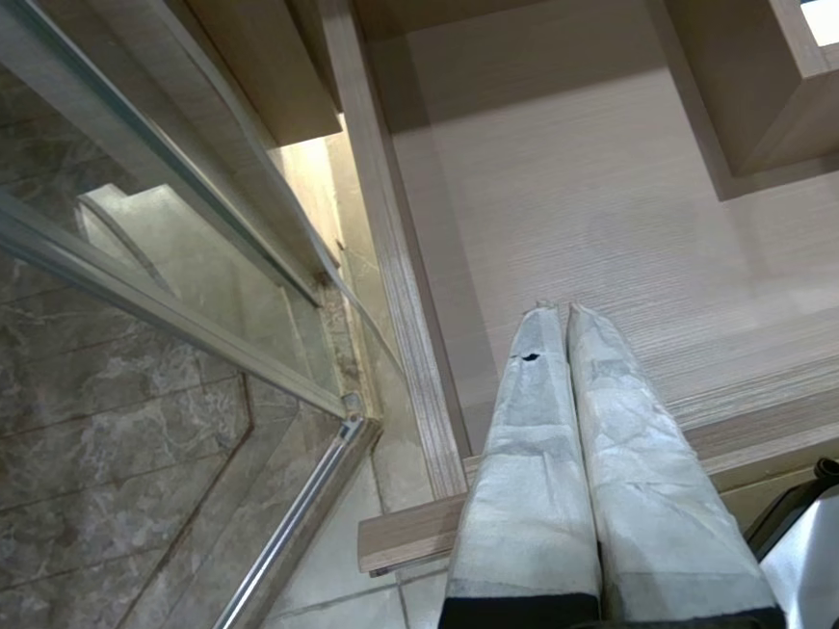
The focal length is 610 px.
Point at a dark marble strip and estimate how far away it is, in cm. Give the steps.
Position in the image: (81, 454)
Opposite edges: (57, 425), (74, 491)
Apparent span = √((74 − 57)² + (491 − 425)²) = 68 px
Actual span ≈ 7.4 cm
Depth = focal length × actual span / apparent span = 610 × 7.4 / 68 = 66.4 cm
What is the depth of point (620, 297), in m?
0.44
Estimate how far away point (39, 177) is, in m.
0.24
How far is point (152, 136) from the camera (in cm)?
35.8
